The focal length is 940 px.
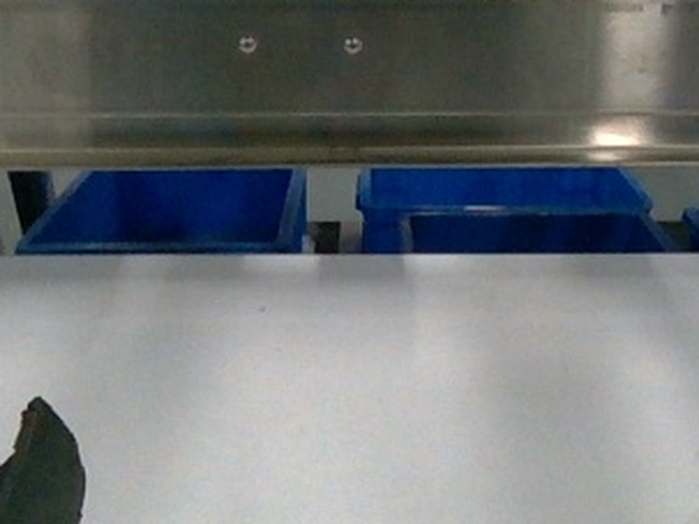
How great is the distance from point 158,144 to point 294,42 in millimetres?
98

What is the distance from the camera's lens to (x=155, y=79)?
1.689 ft

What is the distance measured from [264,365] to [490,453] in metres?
0.14

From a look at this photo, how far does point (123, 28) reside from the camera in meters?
0.50

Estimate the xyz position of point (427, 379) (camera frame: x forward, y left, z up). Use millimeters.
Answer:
(510, -43, -64)

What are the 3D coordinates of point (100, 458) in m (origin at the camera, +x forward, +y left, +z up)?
(0.461, 0.120, -0.095)

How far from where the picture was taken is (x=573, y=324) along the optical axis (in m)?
0.55

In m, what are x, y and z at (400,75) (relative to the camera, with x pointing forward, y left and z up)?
(0.517, -0.029, 0.105)

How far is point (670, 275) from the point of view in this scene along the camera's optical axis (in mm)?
594

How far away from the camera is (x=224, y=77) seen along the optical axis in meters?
0.52

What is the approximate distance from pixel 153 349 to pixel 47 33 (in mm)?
182

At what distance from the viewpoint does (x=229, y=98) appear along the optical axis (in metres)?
0.52

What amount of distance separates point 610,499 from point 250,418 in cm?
18.3

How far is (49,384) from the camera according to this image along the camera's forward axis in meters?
0.51

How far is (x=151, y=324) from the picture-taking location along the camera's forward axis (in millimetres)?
556

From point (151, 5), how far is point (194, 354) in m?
0.19

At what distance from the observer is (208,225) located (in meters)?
1.65

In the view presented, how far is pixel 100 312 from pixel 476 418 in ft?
0.77
